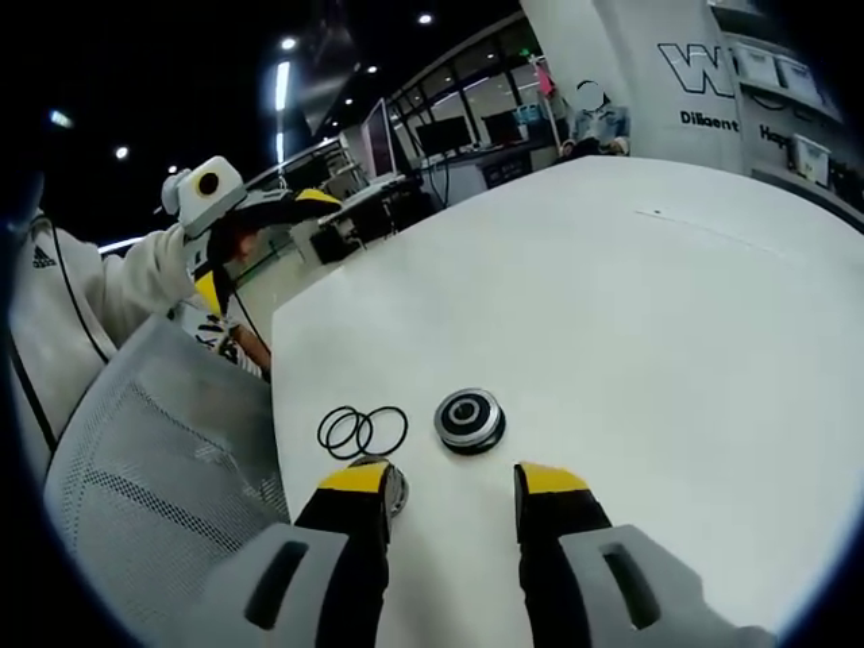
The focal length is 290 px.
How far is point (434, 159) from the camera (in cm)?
239.0
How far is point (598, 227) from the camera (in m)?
0.345
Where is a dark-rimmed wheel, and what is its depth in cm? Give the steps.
Pixel: (470, 419)
Edge pixels: (439, 437), (500, 406)
Apparent size = √((500 − 439)² + (437 − 406)²) = 68 px
Actual size ≈ 4.1 cm
Depth = focal length × actual size ÷ apparent size = 290 × 4.1 ÷ 68 = 17.5 cm
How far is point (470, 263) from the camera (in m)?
0.372
